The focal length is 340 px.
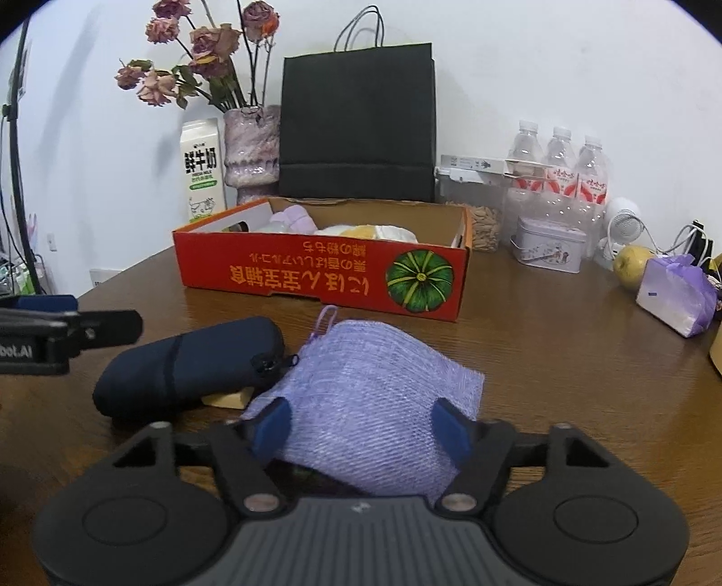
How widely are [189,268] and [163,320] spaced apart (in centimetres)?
8.0

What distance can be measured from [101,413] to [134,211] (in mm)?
887

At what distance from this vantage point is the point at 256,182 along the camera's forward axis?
525 mm

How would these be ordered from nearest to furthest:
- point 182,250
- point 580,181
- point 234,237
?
point 234,237 < point 182,250 < point 580,181

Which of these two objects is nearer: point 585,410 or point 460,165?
point 585,410

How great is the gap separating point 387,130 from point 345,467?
18.51 inches

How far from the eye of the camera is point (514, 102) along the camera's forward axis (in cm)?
44.3

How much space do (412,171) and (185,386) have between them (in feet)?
1.390

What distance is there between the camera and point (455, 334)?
28.3 centimetres

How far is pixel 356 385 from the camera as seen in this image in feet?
0.457

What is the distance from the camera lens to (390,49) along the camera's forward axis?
37.1 centimetres

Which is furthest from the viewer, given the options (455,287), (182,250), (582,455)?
(182,250)

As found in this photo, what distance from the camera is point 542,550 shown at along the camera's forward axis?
3.9cm

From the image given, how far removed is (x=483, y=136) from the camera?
49.4 cm

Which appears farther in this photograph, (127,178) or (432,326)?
(127,178)

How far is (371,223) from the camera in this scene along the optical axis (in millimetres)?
499

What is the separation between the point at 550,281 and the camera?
0.396m

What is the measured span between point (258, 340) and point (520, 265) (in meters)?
0.395

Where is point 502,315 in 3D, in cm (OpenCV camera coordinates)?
(13.9, -1.0, 31.4)

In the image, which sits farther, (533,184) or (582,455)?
(533,184)

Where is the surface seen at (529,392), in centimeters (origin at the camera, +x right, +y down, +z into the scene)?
(11.9, 4.8, 21.4)

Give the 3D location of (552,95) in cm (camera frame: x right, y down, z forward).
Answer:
(33.1, -40.2, 41.1)

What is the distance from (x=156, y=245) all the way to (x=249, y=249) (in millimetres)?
714
